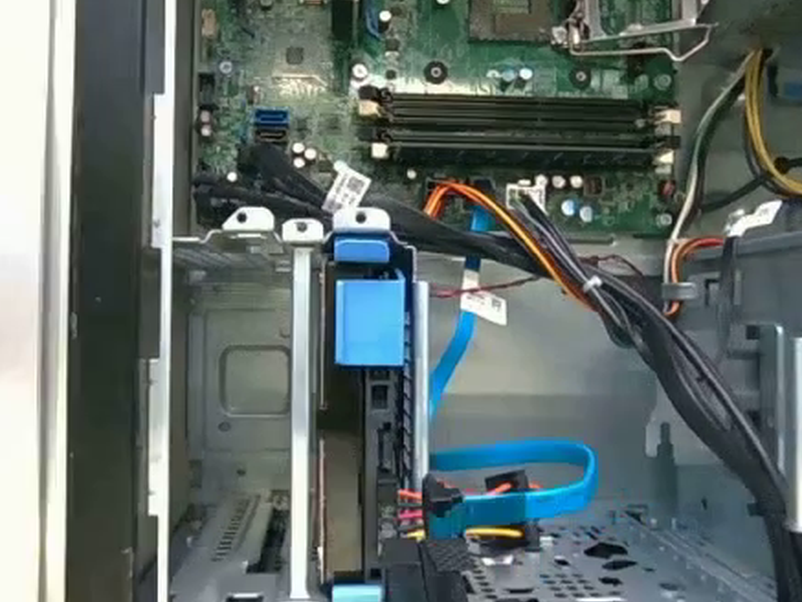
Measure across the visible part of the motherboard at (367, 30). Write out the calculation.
True size ≈ 23.7 cm
Endpoints: (200, 25), (677, 40)
Size in pixels = √((677 − 200)² + (40 − 25)²) = 477 px
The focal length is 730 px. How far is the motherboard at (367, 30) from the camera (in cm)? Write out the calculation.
Depth = focal length × true size / size in pixels = 730 × 23.7 / 477 = 36.3 cm
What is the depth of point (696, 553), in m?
0.331
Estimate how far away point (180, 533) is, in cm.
30.9
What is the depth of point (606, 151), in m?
0.343
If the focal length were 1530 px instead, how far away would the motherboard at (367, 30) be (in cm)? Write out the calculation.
Depth = focal length × true size / size in pixels = 1530 × 23.7 / 477 = 76.0 cm
